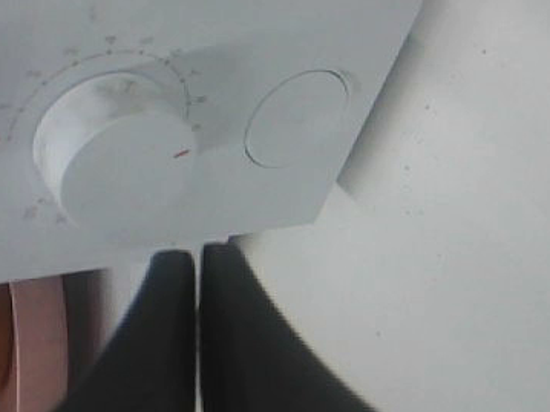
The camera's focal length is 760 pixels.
Measured across, the larger white power knob near <112, 146> comes to 3.4 cm.
